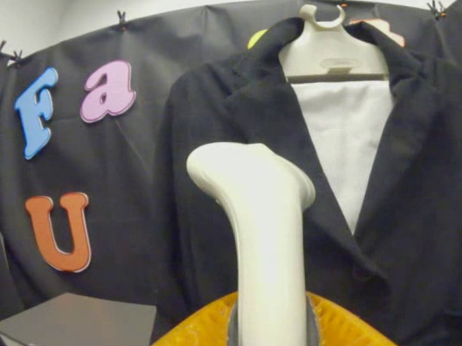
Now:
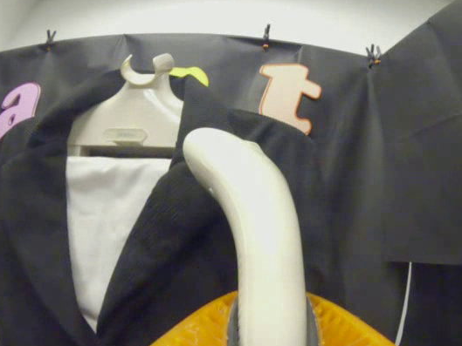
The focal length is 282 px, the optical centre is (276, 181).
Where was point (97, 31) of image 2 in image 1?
[172, 7]
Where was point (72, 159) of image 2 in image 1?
[296, 85]
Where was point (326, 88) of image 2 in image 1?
[407, 38]
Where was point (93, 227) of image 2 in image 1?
[335, 139]
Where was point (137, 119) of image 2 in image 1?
[337, 53]
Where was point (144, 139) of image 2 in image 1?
[356, 66]
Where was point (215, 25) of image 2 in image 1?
out of view
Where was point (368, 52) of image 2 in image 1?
[431, 7]
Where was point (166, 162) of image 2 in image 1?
[387, 83]
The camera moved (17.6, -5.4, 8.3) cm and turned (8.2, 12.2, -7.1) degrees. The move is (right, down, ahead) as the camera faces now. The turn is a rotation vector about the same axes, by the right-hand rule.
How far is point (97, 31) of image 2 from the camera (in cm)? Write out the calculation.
Same point in image 1: (172, 7)
Lens distortion: too large to triangulate
Estimated depth: about 68.7 cm
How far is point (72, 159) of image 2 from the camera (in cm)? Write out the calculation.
Same point in image 1: (296, 85)
Lens distortion: too large to triangulate
Estimated depth: about 22.9 cm
